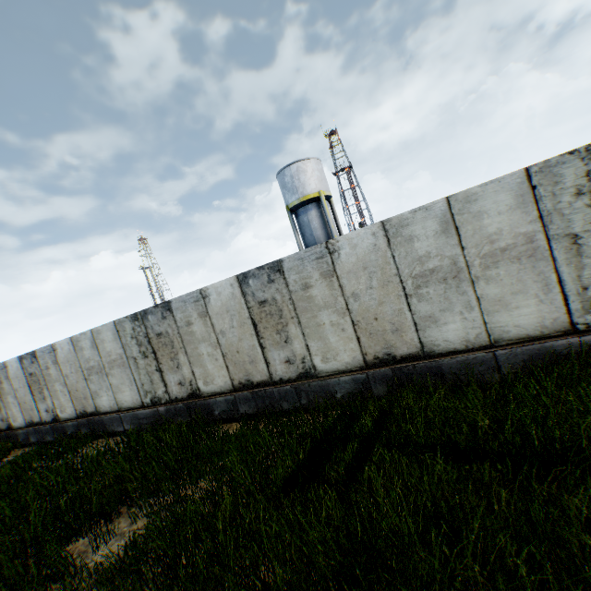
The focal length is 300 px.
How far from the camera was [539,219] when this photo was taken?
499cm

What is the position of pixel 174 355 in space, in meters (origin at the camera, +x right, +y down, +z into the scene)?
(-3.55, 1.74, 8.65)

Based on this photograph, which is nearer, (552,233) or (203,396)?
(552,233)

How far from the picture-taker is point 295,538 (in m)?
3.21

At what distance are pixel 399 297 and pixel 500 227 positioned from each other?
6.92 feet

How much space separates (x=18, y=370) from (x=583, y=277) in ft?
58.6

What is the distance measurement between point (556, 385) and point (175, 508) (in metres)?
6.39

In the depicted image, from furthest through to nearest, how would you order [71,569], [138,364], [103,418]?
[103,418], [138,364], [71,569]

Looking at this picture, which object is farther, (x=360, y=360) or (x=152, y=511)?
(x=360, y=360)

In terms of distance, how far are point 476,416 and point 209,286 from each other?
250 inches

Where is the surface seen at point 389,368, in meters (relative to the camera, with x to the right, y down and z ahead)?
(2.00, 1.57, 6.30)

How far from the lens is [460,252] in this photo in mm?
5504

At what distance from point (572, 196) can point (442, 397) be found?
391 cm

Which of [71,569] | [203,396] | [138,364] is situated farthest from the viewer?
[138,364]

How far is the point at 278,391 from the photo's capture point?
7449mm

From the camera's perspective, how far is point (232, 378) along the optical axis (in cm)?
798

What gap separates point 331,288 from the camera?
21.5ft

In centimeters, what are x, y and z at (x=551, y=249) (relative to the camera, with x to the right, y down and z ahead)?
(433, -77, 500)

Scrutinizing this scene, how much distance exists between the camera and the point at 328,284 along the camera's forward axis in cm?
656

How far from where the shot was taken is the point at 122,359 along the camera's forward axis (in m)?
9.54

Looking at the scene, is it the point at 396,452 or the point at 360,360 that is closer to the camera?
the point at 396,452

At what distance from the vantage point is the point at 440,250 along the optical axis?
18.5 feet

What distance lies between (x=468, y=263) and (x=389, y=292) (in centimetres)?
151
